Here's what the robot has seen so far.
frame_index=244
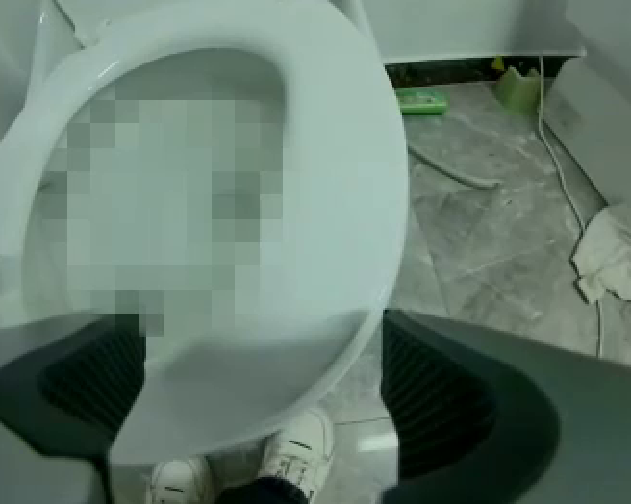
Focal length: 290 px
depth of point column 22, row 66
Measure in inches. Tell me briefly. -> The depth of point column 22, row 66 is 17.9 in.
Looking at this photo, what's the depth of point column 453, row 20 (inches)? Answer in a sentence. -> The camera sees point column 453, row 20 at a depth of 23.5 in.
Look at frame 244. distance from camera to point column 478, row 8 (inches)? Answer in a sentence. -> Point column 478, row 8 appears at a camera distance of 22.4 in.
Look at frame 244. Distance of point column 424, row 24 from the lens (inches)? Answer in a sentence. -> Measured from the camera, point column 424, row 24 is 23.7 in away.
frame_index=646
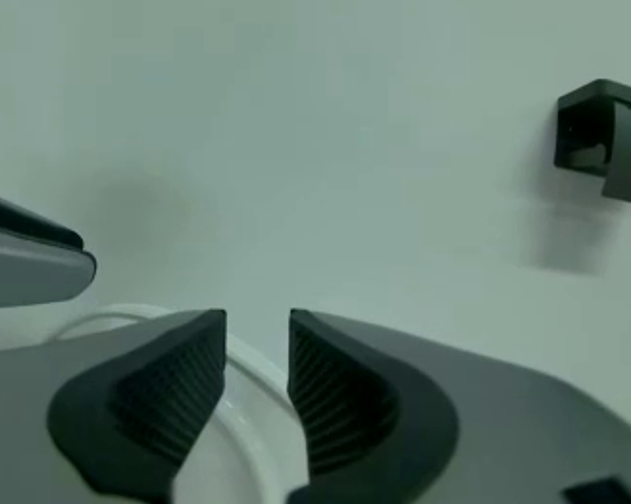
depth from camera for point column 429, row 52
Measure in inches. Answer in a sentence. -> Looking through the camera, point column 429, row 52 is about 13.4 in away.
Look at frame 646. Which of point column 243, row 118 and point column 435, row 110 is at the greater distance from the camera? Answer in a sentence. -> Looking at point column 243, row 118 and point column 435, row 110, the one further back is point column 243, row 118.
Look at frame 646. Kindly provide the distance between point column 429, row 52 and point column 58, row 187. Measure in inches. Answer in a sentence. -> The Euclidean distance from point column 429, row 52 to point column 58, row 187 measures 33.8 in.
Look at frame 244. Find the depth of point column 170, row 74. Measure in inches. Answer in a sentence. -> From where the picture was taken, point column 170, row 74 is about 10.1 in away.
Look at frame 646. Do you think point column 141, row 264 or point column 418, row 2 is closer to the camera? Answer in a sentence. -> Out of point column 141, row 264 and point column 418, row 2, closest to the camera is point column 418, row 2.
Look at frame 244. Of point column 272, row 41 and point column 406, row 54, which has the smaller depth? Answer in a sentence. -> The nearer to the camera, of point column 272, row 41 and point column 406, row 54, is point column 272, row 41.
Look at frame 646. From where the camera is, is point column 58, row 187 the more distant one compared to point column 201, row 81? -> yes
